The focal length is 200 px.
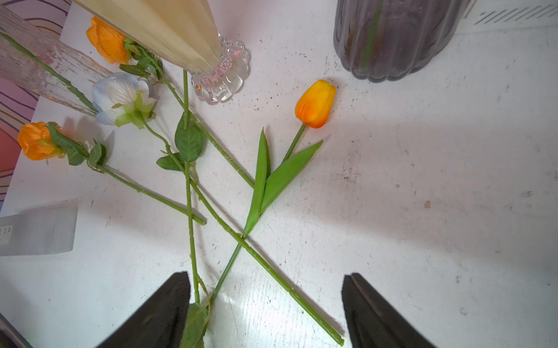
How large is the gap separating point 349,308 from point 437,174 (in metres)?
0.16

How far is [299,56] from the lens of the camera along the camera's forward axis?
24.6 centimetres

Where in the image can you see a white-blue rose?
[121, 96]

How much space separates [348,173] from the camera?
0.20 m

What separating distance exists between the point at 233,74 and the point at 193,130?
3.45 inches

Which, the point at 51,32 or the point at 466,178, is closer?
the point at 466,178

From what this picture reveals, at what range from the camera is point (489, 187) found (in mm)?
160

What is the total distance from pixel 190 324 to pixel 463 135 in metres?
0.30

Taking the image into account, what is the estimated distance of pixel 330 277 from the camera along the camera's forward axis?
0.620 feet

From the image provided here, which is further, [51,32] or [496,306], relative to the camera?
[51,32]

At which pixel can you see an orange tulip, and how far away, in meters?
[315, 103], 0.194 meters

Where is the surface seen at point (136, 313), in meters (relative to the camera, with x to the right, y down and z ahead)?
(-0.049, 0.048, 0.072)

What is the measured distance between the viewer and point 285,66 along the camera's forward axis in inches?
9.86

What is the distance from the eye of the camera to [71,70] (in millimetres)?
279

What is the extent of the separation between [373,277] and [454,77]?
7.46 inches

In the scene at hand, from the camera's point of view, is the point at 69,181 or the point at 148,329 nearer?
the point at 148,329

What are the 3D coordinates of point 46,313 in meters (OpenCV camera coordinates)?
(-0.378, 0.222, 0.329)

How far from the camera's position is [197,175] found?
26.9cm

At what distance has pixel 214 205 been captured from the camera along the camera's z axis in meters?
0.25
